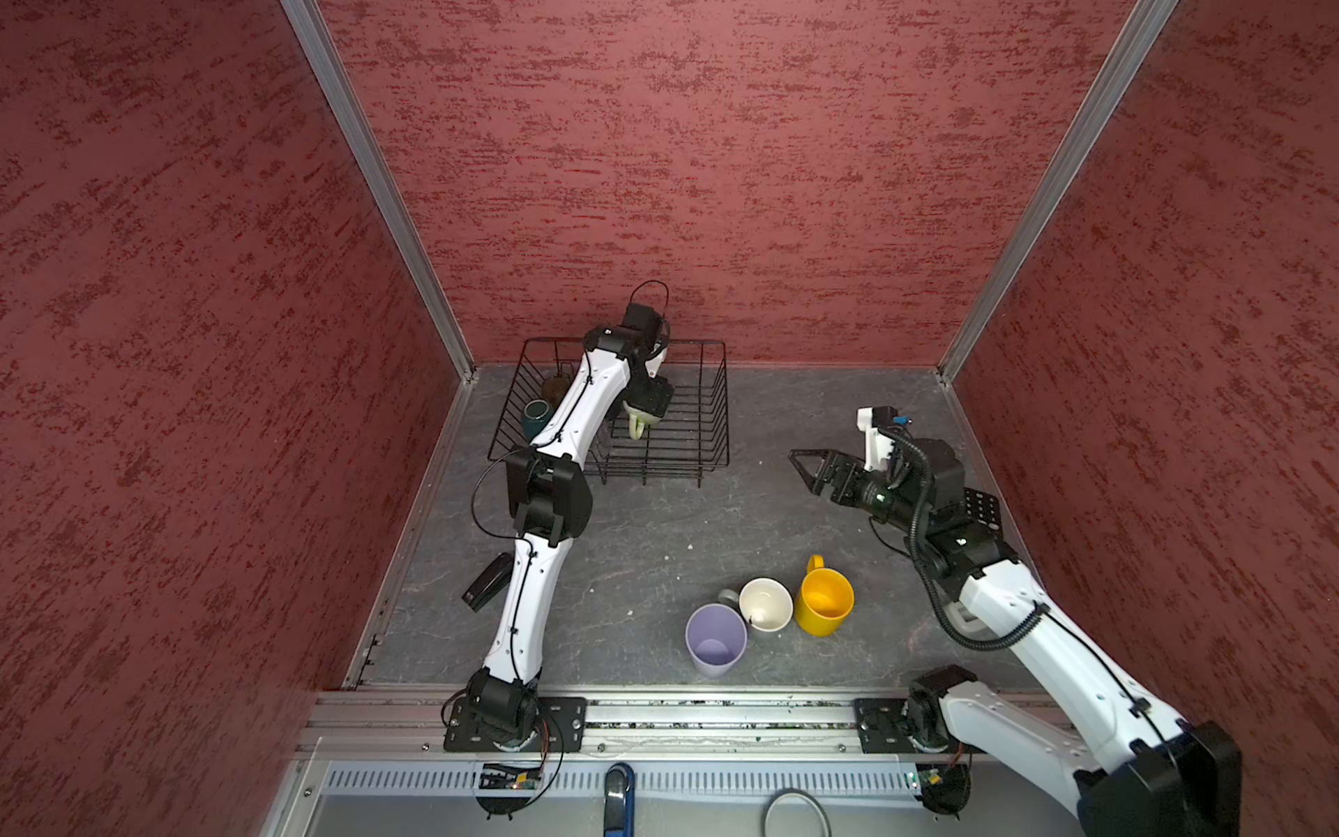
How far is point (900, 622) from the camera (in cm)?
86.4
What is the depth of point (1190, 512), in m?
0.68
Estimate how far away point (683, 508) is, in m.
1.00
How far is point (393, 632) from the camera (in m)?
0.84
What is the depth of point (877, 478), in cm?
67.2
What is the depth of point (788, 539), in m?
0.96
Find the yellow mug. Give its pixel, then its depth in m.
(824, 599), 0.864 m
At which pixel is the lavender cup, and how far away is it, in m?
(715, 637), 0.831 m
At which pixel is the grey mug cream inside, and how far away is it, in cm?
(768, 602), 85.9 cm
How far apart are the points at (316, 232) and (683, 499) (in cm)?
75.1
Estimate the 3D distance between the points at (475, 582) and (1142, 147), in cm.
125.8
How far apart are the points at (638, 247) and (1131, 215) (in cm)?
81.6
